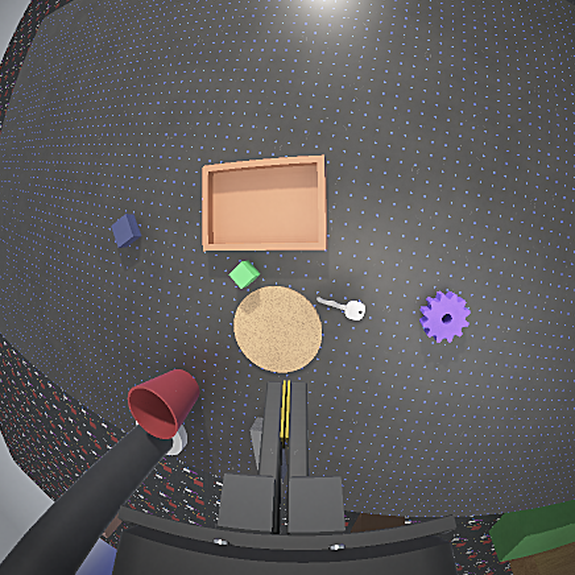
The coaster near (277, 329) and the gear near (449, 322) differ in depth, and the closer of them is the gear.
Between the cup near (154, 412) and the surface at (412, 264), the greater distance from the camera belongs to the cup near (154, 412).
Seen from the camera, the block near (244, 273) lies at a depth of 312 millimeters.
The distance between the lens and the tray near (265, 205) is 311 millimeters.
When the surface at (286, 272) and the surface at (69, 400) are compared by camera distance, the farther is the surface at (69, 400).
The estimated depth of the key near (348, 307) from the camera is 311 millimeters.
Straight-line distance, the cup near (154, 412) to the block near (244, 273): 231 millimeters.
